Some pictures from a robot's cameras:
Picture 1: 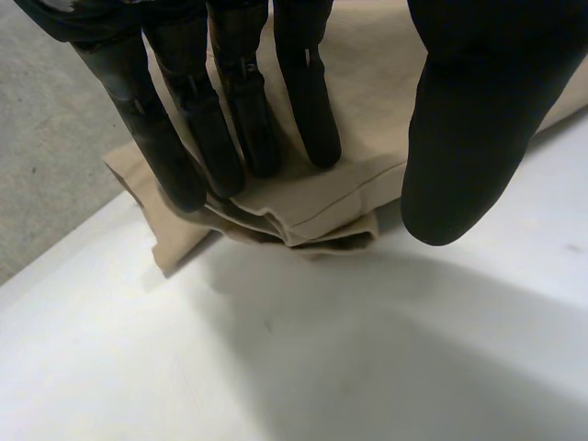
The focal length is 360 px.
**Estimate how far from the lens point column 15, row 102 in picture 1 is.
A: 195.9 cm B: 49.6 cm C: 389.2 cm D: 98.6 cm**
B

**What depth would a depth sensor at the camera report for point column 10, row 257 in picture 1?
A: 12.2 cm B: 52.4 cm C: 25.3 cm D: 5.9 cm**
B

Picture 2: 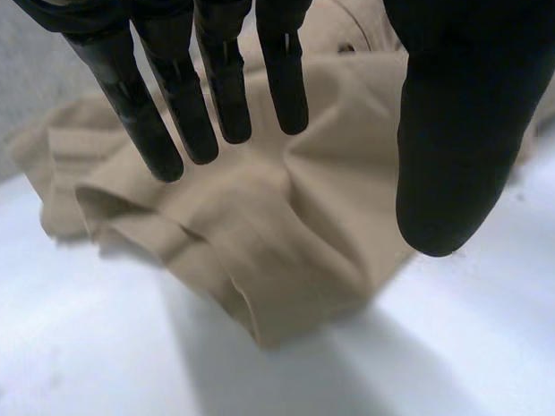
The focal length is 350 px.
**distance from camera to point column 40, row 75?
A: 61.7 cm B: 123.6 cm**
A

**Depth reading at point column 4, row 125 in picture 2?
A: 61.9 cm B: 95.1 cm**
A

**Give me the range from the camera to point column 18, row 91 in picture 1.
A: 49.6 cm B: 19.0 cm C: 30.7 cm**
A

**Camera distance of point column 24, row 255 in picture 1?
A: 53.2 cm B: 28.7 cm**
A

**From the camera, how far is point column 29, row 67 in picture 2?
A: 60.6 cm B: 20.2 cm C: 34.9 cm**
A

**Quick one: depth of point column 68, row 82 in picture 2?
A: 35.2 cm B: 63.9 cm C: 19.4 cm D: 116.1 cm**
B

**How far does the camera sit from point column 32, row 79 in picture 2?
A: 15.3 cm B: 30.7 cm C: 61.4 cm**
C

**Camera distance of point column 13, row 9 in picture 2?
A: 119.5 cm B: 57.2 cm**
B

